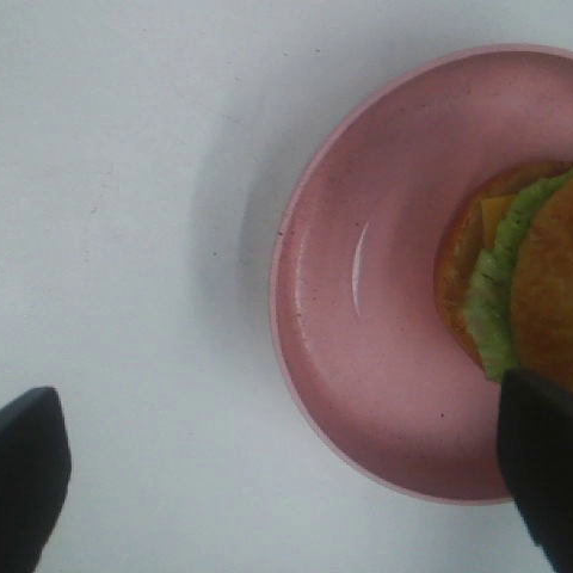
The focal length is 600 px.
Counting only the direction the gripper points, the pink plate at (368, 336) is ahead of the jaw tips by 5.3 inches.
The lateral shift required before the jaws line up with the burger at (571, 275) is 4.1 inches right.
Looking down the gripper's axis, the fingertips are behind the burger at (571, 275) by 3.4 inches.
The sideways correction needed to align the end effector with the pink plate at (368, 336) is 1.8 inches right.
